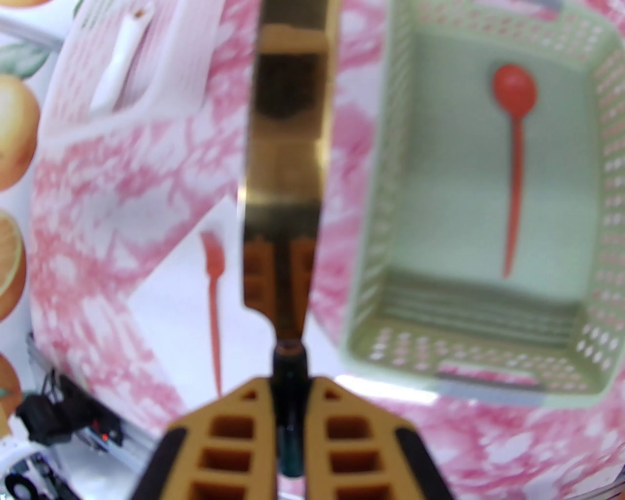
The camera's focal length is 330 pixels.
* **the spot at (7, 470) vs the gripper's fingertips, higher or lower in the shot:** lower
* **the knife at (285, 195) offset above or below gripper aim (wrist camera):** up: 6cm
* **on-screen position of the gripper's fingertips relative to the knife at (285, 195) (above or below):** below
